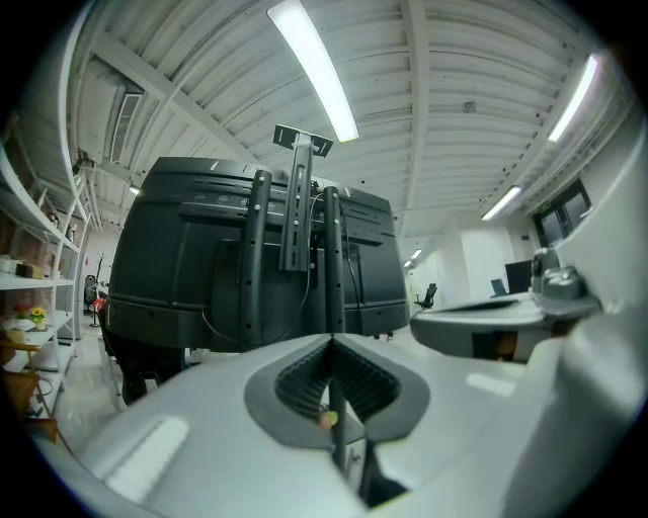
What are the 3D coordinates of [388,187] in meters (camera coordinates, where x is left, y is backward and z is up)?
(-1.055, -2.398, 1.243)

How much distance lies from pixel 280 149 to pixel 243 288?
1999 millimetres

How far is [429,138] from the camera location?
136.8 centimetres

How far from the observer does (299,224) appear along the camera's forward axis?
0.430m

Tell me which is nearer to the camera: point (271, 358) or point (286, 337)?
point (271, 358)

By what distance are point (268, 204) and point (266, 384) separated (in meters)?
0.443

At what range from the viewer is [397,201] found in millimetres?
2763

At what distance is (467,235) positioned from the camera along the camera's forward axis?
273.0cm

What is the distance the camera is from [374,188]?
2.446 m

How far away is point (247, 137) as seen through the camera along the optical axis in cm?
137.3

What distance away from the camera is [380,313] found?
53.8 cm

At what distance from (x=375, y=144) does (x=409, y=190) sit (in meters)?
1.055

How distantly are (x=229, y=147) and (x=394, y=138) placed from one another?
6.263ft

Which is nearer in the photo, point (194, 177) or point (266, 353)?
point (266, 353)

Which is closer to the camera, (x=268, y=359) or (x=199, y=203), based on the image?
(x=268, y=359)

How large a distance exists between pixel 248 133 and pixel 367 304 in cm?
206.1

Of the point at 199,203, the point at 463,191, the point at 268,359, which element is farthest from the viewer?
the point at 463,191

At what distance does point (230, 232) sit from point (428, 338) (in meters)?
0.507

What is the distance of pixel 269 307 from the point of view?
0.384m

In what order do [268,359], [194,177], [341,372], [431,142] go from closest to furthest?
[268,359]
[341,372]
[194,177]
[431,142]

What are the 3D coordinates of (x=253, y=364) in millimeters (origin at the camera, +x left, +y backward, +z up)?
(34, -58, -48)

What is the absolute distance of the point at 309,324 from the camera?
41.5 centimetres

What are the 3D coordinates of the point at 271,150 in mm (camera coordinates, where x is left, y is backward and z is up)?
(693, -1618, 1373)
